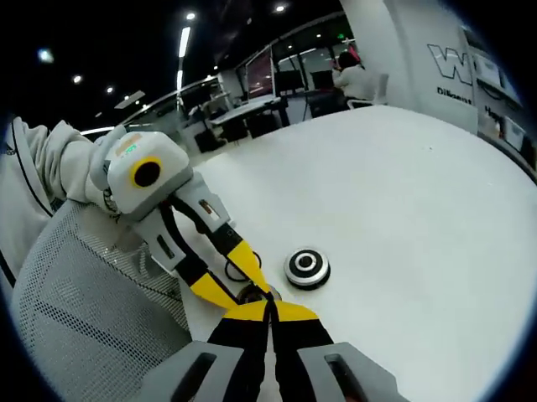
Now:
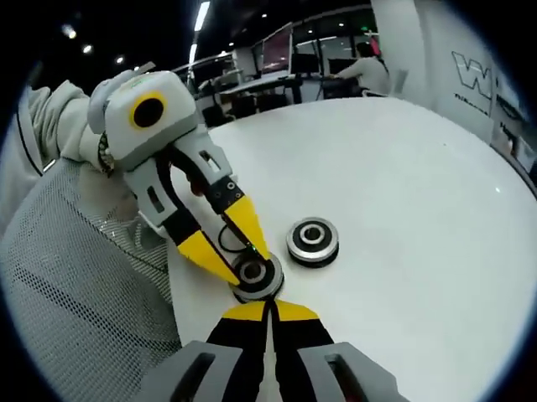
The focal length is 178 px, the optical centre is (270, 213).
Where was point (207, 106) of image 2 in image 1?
[199, 132]
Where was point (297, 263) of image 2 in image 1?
[295, 287]
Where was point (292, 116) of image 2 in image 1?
[281, 142]
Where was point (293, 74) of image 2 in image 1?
[278, 98]
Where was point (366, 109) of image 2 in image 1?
[352, 124]
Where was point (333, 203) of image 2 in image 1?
[324, 228]
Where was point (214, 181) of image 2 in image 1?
[215, 229]
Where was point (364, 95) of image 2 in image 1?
[350, 106]
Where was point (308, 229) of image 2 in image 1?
[301, 257]
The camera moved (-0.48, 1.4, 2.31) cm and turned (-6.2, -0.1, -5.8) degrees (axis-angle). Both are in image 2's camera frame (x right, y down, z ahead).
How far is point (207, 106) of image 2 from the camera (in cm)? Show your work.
Same point in image 1: (199, 132)
Lens distortion: too large to triangulate
Depth by eye ≈ 284.7 cm
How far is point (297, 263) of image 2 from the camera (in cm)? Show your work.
Same point in image 1: (295, 287)
Lens distortion: too large to triangulate
Depth by eye ≈ 14.1 cm
